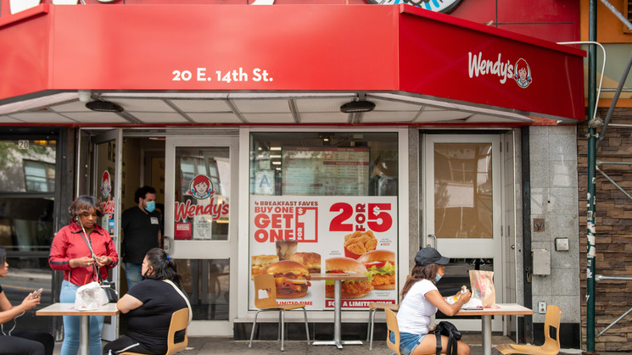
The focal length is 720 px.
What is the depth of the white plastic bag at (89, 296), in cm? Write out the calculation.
Edges: (74, 301), (108, 301)
True span ≈ 28.0 cm
Span in the image = 108 − 74 = 34 px
Distance = focal length × true span ÷ span in the image = 720 × 28.0 ÷ 34 = 592.9 cm
